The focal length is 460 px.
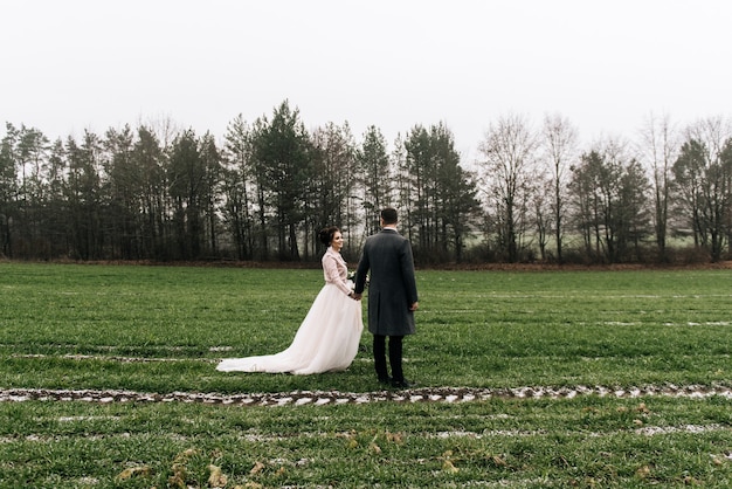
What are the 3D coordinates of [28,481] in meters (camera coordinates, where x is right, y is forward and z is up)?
(-2.74, 3.75, -1.93)

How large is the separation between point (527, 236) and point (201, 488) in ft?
166

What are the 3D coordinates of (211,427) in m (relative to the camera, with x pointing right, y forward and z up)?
(-1.68, 5.00, -1.99)

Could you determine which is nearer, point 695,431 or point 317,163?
point 695,431

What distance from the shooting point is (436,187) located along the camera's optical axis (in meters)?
49.9

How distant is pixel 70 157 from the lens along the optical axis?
2103 inches

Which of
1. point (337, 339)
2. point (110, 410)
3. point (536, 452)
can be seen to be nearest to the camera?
point (536, 452)

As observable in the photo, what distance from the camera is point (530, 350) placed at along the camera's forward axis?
927 cm

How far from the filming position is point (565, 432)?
16.0ft

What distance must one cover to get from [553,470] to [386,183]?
158ft

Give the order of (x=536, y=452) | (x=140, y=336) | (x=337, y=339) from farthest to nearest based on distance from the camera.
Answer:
(x=140, y=336) > (x=337, y=339) > (x=536, y=452)

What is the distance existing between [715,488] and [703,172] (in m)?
60.5

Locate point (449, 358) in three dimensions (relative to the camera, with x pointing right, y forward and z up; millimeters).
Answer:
(1564, 8617, -2133)

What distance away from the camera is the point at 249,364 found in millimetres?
7859

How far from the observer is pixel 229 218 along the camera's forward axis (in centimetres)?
4838

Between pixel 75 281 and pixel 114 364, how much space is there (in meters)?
19.8

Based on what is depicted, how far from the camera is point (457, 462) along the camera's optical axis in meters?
4.13

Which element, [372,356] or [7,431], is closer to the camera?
[7,431]

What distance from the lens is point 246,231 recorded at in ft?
158

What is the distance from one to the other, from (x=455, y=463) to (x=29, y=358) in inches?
308

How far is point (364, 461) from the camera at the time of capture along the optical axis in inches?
163

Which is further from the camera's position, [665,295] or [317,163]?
[317,163]

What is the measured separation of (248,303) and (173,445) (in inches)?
480
